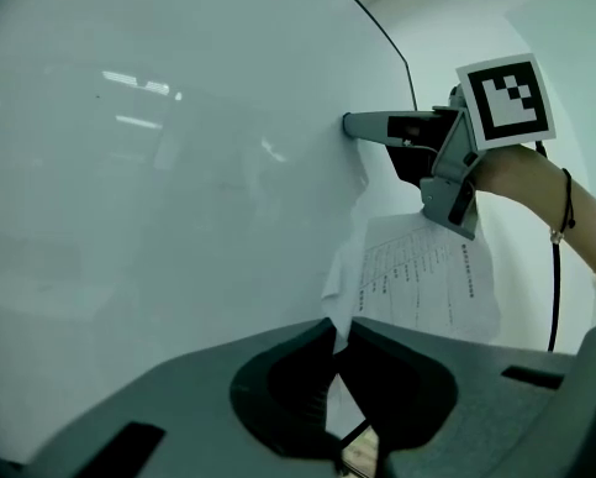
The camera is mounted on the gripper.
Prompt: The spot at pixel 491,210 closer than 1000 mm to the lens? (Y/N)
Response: Y

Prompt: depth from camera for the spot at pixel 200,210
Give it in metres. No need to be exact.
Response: Estimated at 0.11 m.

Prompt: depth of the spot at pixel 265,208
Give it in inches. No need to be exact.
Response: Its depth is about 5 in.

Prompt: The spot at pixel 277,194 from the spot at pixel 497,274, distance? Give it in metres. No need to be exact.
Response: Close to 0.89 m.

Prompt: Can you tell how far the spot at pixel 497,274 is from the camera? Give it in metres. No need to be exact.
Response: I'd say 0.49 m.

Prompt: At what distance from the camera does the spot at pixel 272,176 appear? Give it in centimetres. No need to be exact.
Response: Roughly 14 cm from the viewpoint.

